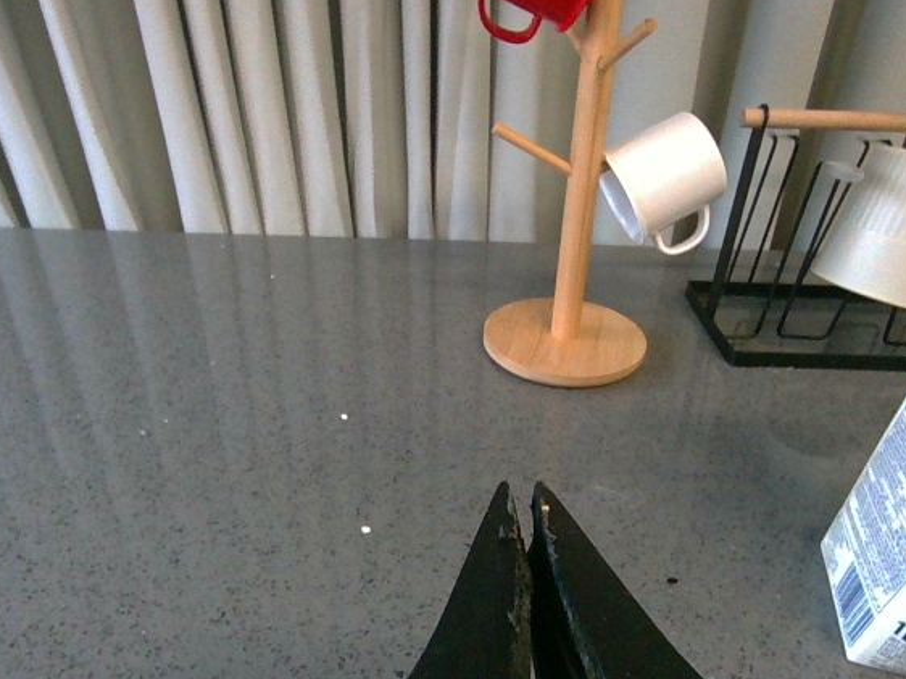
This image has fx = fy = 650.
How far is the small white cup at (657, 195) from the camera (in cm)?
42.4
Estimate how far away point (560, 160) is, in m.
0.429
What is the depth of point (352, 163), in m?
0.675
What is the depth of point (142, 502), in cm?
35.1
